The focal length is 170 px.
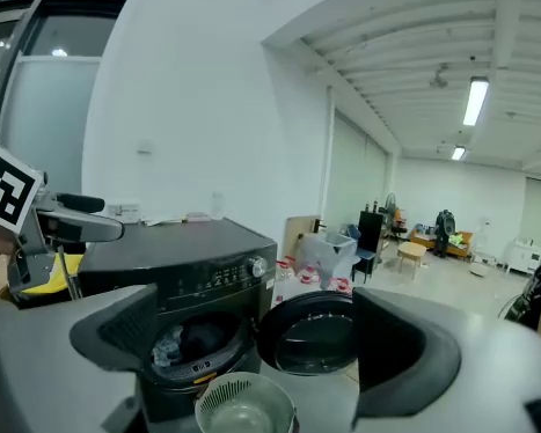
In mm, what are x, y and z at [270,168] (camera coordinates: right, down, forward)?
(4, -451, 1600)

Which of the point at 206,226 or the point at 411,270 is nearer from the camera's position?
the point at 206,226

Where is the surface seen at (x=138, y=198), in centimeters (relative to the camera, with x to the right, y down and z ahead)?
(-85.3, -10.9, 94.5)

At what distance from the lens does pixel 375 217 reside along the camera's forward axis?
2.732m

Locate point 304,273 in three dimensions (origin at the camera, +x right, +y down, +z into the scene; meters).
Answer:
(0.281, 0.475, 1.417)

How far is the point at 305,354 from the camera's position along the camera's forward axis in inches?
24.77

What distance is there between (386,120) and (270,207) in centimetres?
341.3

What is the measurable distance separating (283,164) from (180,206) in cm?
105.4

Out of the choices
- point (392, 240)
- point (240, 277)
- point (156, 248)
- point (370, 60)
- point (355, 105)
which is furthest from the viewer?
point (392, 240)

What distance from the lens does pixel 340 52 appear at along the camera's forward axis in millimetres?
1495

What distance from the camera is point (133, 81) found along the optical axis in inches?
28.68

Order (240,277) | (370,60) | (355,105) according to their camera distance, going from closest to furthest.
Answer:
(240,277) < (370,60) < (355,105)

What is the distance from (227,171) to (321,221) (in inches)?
54.90

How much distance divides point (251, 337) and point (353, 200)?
3137 mm

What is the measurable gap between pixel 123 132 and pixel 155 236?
810 mm

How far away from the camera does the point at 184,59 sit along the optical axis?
34.62 inches

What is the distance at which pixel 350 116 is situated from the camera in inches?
99.09

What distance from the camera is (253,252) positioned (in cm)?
55.6

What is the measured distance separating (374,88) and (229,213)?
2785 mm

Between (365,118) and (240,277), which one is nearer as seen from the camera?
(240,277)

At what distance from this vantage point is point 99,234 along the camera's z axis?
0.158 metres

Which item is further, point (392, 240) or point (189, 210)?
point (392, 240)

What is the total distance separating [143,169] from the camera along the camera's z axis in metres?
0.925
